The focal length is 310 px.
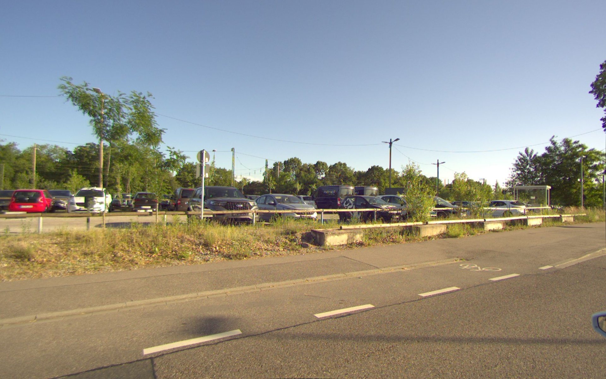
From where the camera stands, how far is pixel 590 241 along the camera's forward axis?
33.0ft

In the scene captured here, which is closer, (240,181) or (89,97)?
(89,97)

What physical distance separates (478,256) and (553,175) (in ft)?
84.6

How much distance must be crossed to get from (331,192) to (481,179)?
61558mm

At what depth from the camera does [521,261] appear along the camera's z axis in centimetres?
747

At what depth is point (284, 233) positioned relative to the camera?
377 inches

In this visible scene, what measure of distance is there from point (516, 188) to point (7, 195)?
41.4 m

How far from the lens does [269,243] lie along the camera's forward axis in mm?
8831

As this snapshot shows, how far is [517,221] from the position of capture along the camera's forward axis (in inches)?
627

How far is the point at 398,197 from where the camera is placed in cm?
1496

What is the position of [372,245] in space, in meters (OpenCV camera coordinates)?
(2.02, 1.55, 9.27)

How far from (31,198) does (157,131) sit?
45.8ft

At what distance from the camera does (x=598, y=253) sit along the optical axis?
334 inches

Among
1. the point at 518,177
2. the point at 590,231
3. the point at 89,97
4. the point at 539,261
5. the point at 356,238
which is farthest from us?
the point at 518,177

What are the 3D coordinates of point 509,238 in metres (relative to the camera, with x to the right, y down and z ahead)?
(6.98, 1.53, 10.59)

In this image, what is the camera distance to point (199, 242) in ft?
26.8

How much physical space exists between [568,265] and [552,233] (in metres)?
6.02

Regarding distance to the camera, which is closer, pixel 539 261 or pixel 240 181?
pixel 539 261

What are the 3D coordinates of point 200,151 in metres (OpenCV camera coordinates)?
(-3.40, -1.27, 10.10)

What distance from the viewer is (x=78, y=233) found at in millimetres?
7273

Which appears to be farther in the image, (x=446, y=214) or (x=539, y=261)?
(x=446, y=214)

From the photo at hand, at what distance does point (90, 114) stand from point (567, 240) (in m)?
15.0

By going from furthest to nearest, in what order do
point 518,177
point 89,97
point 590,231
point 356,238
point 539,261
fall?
point 518,177 > point 590,231 > point 356,238 > point 89,97 > point 539,261
